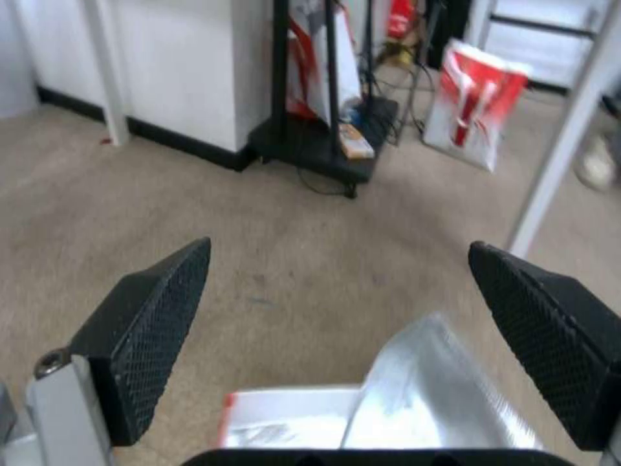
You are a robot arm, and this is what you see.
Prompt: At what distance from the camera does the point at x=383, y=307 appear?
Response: 27in

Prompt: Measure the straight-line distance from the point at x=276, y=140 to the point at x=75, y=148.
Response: 26in

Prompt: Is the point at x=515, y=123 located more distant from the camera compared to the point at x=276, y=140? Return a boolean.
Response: true

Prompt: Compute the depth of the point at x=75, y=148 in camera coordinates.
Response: 40in

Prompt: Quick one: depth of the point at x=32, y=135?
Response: 41in

